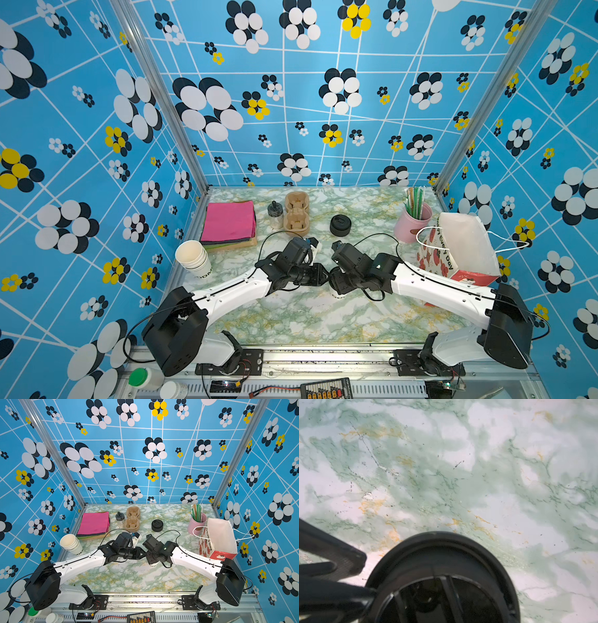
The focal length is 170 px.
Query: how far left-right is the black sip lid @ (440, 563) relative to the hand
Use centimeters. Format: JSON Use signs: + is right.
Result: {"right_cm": 0.4}
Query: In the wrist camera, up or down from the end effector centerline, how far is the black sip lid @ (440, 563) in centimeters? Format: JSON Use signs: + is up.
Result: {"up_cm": 3.5}
